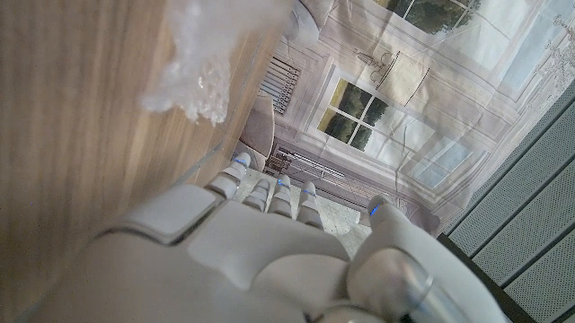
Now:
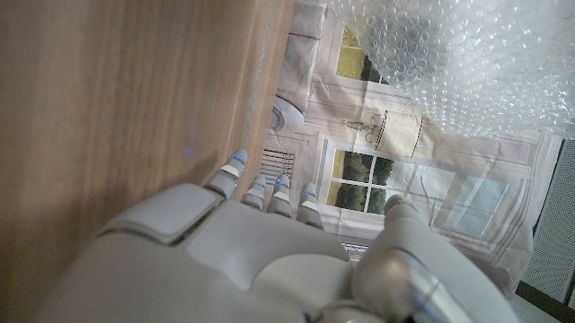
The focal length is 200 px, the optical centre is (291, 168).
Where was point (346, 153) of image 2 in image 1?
[348, 85]
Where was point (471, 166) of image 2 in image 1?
[450, 128]
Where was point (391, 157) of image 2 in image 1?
[387, 101]
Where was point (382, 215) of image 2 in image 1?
[362, 153]
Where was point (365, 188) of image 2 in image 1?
[355, 123]
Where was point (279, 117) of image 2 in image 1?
[295, 25]
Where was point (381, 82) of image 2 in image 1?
[405, 17]
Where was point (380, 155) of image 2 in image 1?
[378, 96]
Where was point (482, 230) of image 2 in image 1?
[436, 184]
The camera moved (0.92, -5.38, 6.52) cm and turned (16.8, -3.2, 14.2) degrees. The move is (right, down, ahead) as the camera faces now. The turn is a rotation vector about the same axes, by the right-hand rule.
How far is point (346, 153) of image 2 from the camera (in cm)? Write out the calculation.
Same point in image 1: (348, 85)
Lens distortion: small, but non-square pixels can throw off triangulation
Depth ≈ 60.8 cm
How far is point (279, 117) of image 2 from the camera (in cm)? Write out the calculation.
Same point in image 1: (295, 25)
Lens distortion: small, but non-square pixels can throw off triangulation
Depth ≈ 58.7 cm
